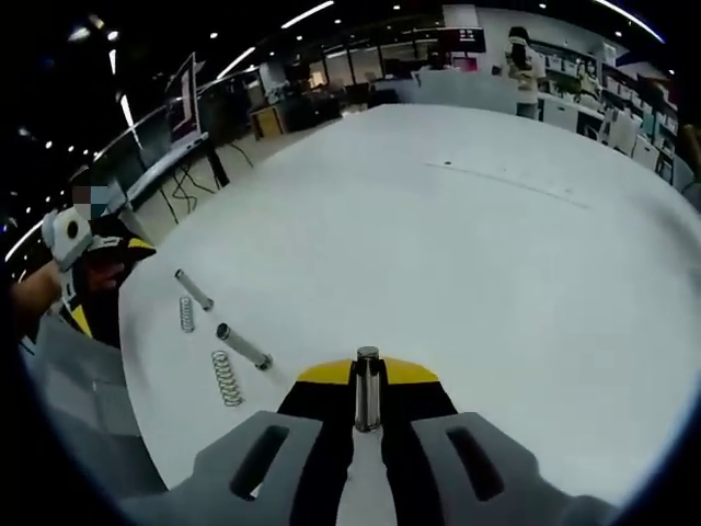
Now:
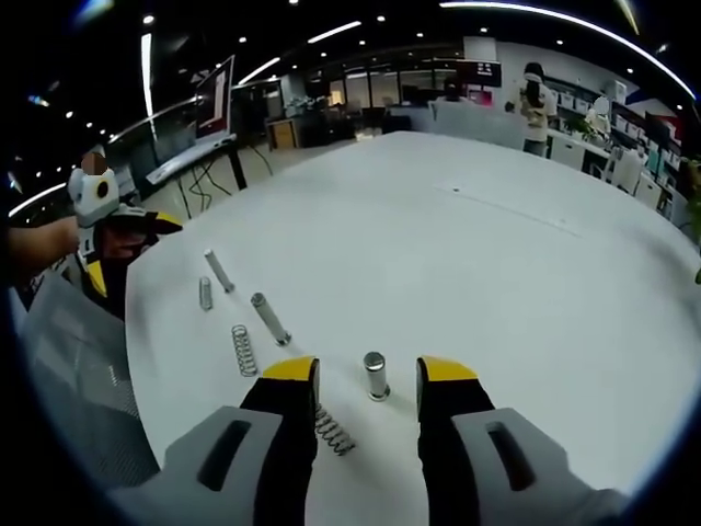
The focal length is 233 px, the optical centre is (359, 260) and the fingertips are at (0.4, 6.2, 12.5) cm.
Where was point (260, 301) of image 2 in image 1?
[225, 333]
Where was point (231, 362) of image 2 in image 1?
[215, 391]
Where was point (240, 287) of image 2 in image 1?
[219, 303]
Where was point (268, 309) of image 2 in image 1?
[238, 339]
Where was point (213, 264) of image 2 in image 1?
[187, 285]
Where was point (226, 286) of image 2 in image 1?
[204, 304]
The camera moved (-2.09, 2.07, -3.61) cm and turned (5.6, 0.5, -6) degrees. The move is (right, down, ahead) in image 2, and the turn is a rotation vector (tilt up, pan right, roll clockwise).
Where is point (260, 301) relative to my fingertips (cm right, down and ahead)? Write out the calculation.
In image 1: (225, 333)
Lens distortion: too large to triangulate
Depth by eye ~ 16.0 cm
Right of the camera ~ -7.4 cm
Down from the camera ~ 3.1 cm
Offset = (right, down, depth) - fingertips = (-7.4, 3.1, 16.0) - (0.4, 6.2, 12.5) = (-7.8, -3.1, 3.5) cm
If I closed now, would that point be between the fingertips? no
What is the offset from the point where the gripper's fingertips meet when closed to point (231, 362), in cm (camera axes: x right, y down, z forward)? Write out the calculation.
In image 1: (215, 391)
Lens distortion: too large to triangulate
Depth by eye ~ 17.8 cm
Right of the camera ~ -11.9 cm
Down from the camera ~ 9.5 cm
Offset = (right, down, depth) - fingertips = (-11.9, 9.5, 17.8) - (0.4, 6.2, 12.5) = (-12.3, 3.3, 5.3) cm
If I closed now, would that point be between the fingertips? no
